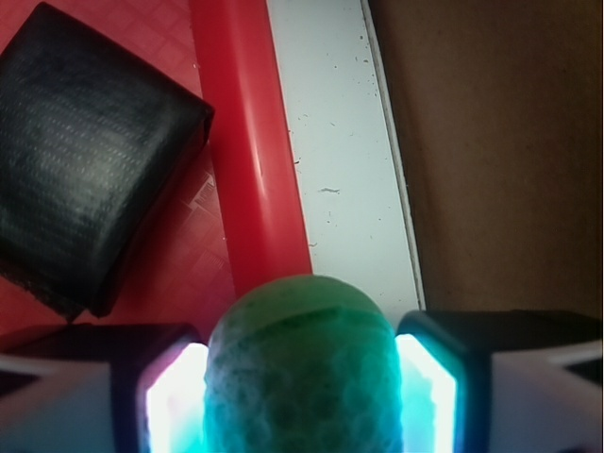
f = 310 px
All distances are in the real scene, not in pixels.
As the crow flies, the spot at pixel [29, 320] to the spot at pixel [120, 316] is 0.022 m.
From the lens, the spot at pixel [34, 164] is about 0.054 m away.
The spot at pixel [119, 235] sits 0.058 m from the camera.
The 3D distance between the spot at pixel [34, 164] and the spot at pixel [153, 244] comes to 0.033 m.
